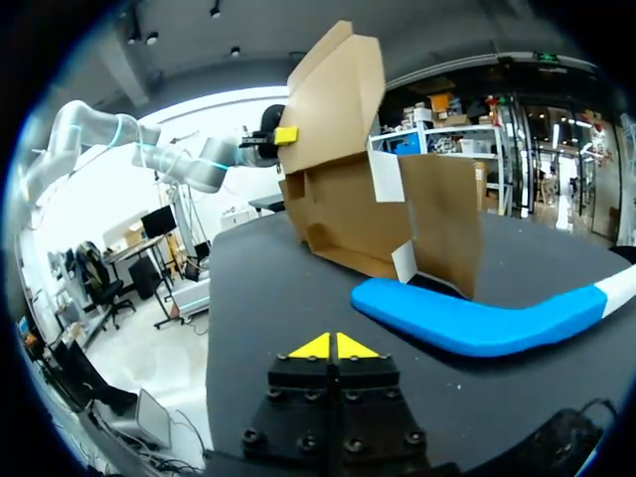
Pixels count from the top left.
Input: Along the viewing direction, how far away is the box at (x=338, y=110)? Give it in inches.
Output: 6.8 in
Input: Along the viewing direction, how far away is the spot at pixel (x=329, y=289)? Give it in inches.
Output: 9.7 in
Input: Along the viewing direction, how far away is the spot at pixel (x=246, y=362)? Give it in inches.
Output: 6.0 in
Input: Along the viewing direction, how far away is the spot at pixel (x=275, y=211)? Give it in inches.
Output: 55.7 in
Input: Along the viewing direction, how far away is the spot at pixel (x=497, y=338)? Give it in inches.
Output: 3.9 in
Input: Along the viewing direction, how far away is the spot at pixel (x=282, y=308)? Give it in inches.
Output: 8.8 in
